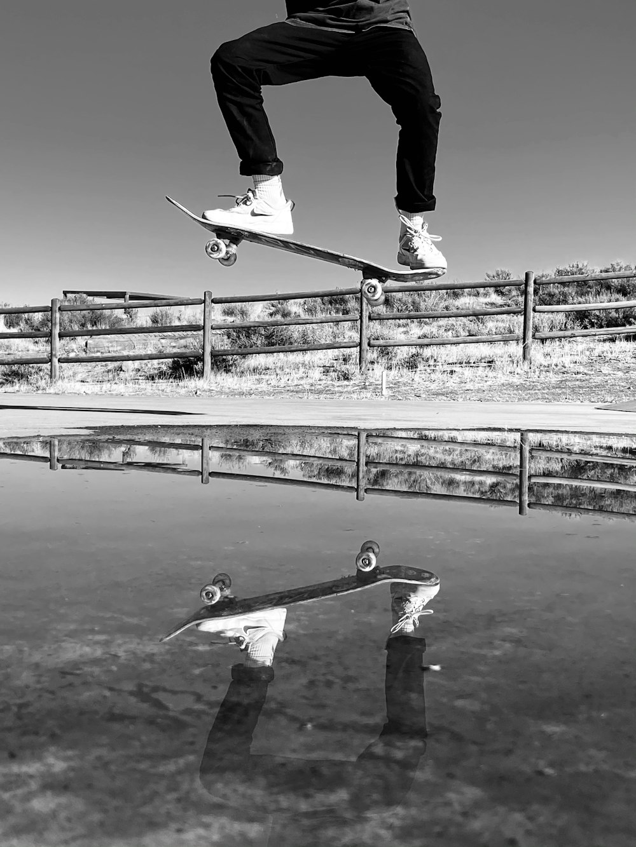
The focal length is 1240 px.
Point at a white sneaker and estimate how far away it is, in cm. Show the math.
Location: (254, 215)
Edges: (203, 211), (291, 218)
Size in the image = √((291 − 203)² + (218 − 211)²) = 88 px
Physical size ≈ 23.1 cm
Distance from the camera = focal length × physical size ÷ size in the image = 1240 × 23.1 ÷ 88 = 325.5 cm
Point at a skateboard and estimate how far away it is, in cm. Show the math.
Location: (369, 269)
Edges: (165, 198), (442, 274)
Size in the image = √((442 − 165)² + (274 − 198)²) = 287 px
Physical size ≈ 81.1 cm
Distance from the camera = focal length × physical size ÷ size in the image = 1240 × 81.1 ÷ 287 = 350.4 cm
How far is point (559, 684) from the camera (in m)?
1.53
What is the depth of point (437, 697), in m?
1.51
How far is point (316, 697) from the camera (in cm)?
150.9
